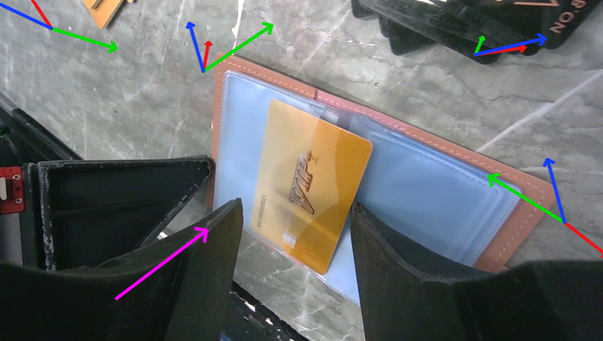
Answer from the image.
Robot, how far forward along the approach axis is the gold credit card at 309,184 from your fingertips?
1.1 cm

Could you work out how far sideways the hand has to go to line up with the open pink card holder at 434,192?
5.9 cm to the right

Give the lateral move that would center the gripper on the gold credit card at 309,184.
0.7 cm to the right

